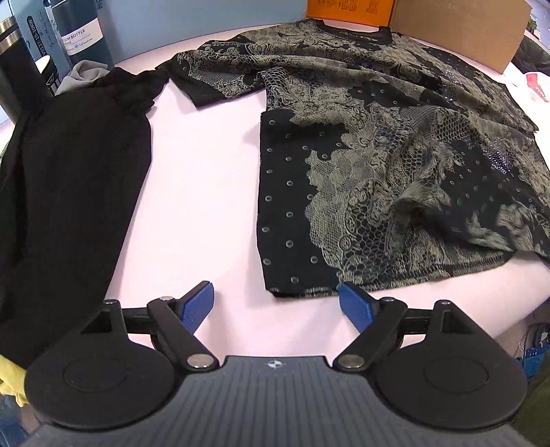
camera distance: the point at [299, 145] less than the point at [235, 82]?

yes

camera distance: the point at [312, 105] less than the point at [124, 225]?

no

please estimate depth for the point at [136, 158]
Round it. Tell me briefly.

It's about 24 centimetres away.

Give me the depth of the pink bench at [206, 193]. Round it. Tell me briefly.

Somewhere near 22 centimetres.

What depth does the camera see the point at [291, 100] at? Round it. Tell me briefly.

The camera is 25 centimetres from the point at [291, 100].

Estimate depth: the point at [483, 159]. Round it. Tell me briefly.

Maybe 22 centimetres.

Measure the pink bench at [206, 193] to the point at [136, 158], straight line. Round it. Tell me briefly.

About 10 centimetres, straight-line.

